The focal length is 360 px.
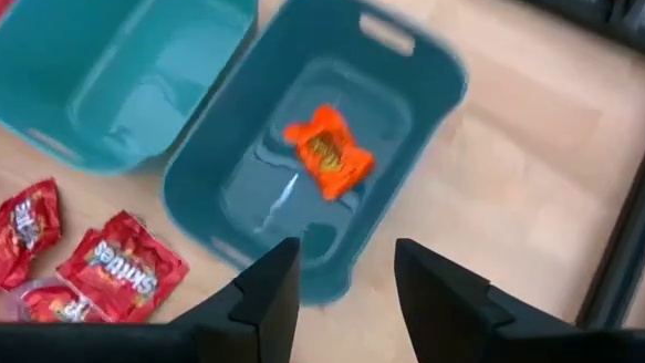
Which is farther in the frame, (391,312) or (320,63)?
(320,63)

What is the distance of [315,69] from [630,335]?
12.28 inches

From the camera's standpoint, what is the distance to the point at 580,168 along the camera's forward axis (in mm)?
314

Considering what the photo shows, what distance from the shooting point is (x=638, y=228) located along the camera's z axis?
0.292 meters

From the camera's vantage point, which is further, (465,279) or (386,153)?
(386,153)

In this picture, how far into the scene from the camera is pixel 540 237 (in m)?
0.304

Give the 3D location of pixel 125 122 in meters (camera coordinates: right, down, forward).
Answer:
(-0.177, -0.053, 0.317)

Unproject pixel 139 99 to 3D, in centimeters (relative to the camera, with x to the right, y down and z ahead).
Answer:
(-16.6, -7.5, 32.1)

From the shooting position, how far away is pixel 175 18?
1.099ft

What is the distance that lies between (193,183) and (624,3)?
1.291ft

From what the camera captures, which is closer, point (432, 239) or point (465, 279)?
point (465, 279)

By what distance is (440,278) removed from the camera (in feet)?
0.253

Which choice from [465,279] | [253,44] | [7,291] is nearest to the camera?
[465,279]

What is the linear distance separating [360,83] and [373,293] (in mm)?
183

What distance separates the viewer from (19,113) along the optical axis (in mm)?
262

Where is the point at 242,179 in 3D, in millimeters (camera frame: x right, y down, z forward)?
(-69, -1, 308)

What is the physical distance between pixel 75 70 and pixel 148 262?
0.182m

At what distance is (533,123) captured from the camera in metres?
0.322

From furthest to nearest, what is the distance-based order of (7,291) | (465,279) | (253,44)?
1. (7,291)
2. (253,44)
3. (465,279)

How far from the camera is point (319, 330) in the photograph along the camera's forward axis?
291mm

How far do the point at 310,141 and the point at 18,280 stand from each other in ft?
0.873

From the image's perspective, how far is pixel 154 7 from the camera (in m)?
0.335

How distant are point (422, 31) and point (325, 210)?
0.509ft
